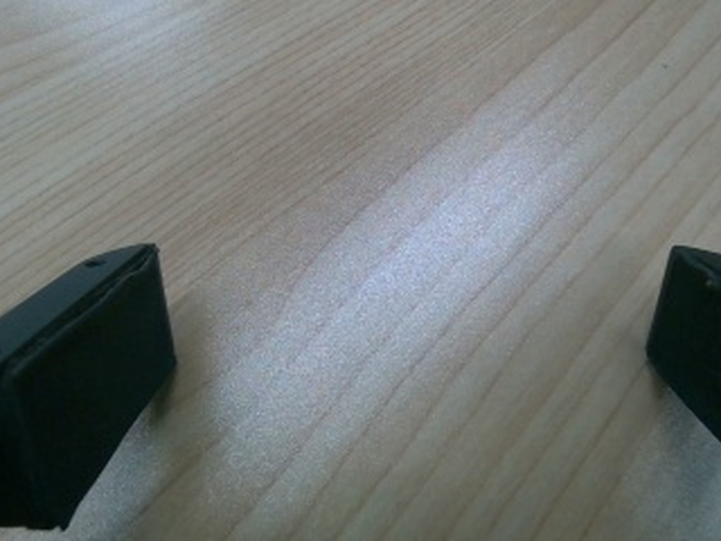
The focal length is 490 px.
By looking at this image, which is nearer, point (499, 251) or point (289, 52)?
point (499, 251)

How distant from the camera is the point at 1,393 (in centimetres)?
5.5

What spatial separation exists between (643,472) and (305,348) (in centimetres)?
6.7

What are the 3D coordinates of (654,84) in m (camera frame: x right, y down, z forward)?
(0.076, -0.048, 0.122)

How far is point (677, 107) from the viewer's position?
0.12 metres

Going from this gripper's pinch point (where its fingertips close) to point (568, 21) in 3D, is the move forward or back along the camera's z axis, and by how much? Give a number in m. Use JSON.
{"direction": "forward", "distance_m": 0.018}

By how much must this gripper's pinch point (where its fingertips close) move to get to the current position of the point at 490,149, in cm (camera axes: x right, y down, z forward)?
(1.7, -3.6, 0.2)

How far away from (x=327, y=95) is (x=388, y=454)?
85 mm

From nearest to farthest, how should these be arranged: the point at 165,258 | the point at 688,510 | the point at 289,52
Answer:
1. the point at 688,510
2. the point at 165,258
3. the point at 289,52

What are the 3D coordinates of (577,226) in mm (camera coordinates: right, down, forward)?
(48, -10, 106)

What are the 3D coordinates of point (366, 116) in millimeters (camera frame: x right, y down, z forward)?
(1, -38, 119)

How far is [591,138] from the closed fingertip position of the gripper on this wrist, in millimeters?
58

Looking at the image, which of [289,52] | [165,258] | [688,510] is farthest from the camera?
[289,52]

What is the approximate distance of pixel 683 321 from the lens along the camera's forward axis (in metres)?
0.08

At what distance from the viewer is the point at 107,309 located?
0.07 meters

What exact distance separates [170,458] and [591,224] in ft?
0.32

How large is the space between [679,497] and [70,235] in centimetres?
13.2

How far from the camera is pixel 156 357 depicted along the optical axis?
0.270 feet

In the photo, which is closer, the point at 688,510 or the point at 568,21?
the point at 688,510

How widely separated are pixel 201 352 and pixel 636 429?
85 millimetres

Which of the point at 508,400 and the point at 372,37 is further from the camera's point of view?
the point at 372,37

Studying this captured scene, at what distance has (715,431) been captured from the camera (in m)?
0.07

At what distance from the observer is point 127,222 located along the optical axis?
0.357 feet

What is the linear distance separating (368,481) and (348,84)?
92mm

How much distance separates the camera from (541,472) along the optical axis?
88mm

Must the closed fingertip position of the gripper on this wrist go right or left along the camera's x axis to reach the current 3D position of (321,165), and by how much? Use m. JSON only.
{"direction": "left", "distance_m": 0.023}

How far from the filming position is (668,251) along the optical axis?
0.341 feet
